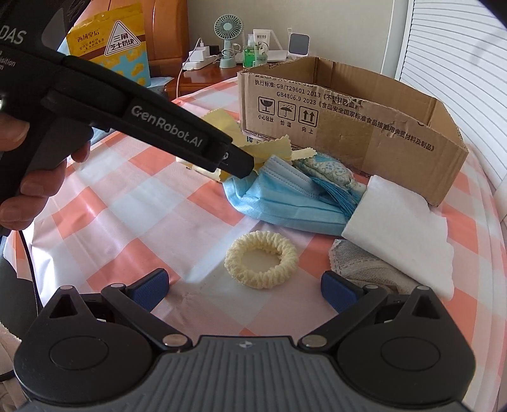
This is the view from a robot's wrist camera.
**Question:** Does the cream scrunchie at (272, 242) stretch wider than 0.02 metres? (Y/N)
**Answer:** Y.

**Question:** Camera-to-cream scrunchie at (272, 242) range (m)? Digits only.
**Answer:** 0.160

**Question:** What's the camera depth reading for the white cloth at (393, 223) (m)? Digits only.
**Answer:** 0.149

